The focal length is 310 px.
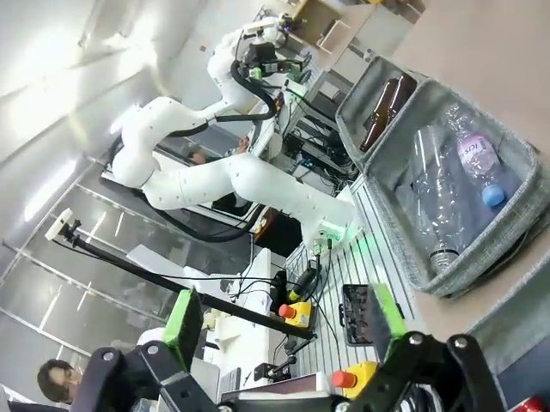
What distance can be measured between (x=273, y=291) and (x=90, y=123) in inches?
119.45

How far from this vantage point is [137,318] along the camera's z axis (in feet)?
9.904

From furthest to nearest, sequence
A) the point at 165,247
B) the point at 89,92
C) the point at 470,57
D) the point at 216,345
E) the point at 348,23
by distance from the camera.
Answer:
the point at 165,247
the point at 89,92
the point at 348,23
the point at 216,345
the point at 470,57

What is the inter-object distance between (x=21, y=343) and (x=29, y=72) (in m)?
2.436

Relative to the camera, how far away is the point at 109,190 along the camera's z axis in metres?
3.536

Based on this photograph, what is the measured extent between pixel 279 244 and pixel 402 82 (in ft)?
6.371

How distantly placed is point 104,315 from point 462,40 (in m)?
3.511

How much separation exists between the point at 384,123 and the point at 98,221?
139.72 inches

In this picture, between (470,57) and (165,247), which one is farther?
(165,247)

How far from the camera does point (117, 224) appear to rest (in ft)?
11.365

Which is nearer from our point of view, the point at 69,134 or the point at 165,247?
the point at 69,134

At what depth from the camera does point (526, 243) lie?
28.9cm

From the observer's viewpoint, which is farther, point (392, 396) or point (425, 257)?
point (425, 257)

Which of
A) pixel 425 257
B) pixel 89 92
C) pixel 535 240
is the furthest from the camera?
pixel 89 92

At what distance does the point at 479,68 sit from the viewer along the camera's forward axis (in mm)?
465

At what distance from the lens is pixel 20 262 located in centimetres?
245.9

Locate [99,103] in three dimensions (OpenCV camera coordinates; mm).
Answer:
(-1929, -1199, 2887)

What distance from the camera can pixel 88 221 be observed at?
318.9 centimetres

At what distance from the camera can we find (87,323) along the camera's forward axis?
2.664m

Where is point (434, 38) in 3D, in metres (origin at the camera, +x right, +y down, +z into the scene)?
(0.412, -0.455, 0.648)

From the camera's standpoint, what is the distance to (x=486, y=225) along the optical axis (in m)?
0.353

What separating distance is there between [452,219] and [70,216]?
663mm

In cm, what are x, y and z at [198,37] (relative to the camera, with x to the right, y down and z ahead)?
(-131.7, -298.1, 460.0)
